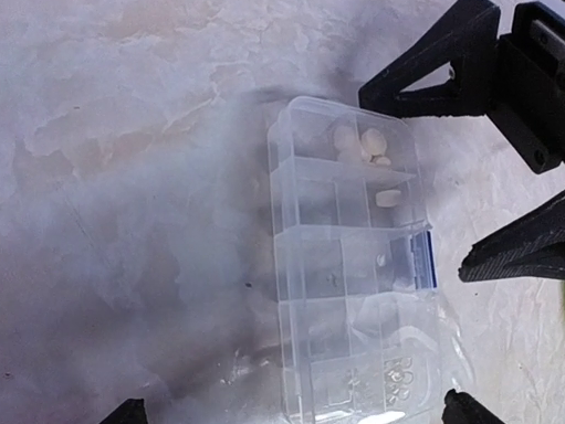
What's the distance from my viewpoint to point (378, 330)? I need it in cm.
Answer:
about 15.6 cm
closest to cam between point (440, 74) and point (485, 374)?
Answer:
point (485, 374)
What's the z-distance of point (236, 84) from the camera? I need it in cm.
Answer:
about 15.9 cm
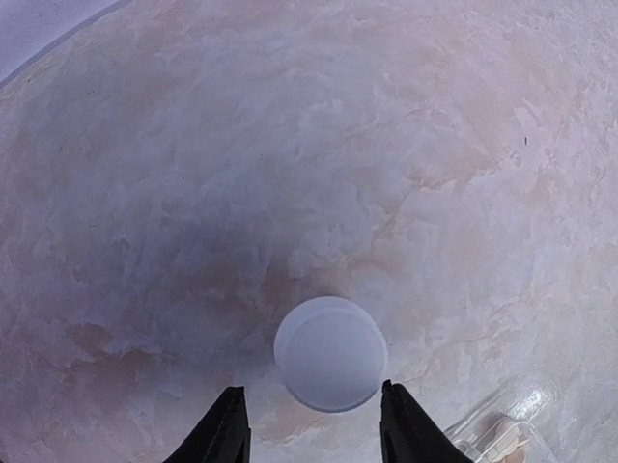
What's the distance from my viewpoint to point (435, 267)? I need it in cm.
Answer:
about 14.7 cm
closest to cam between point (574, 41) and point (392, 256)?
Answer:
point (392, 256)
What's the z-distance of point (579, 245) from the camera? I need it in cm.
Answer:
about 15.1 cm
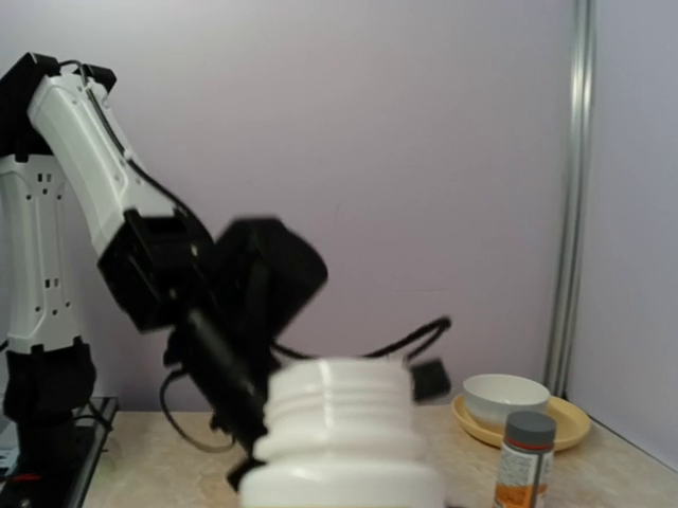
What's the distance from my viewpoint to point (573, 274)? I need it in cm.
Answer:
about 89.2 cm
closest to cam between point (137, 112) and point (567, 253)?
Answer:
point (137, 112)
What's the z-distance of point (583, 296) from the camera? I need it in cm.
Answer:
about 88.0 cm
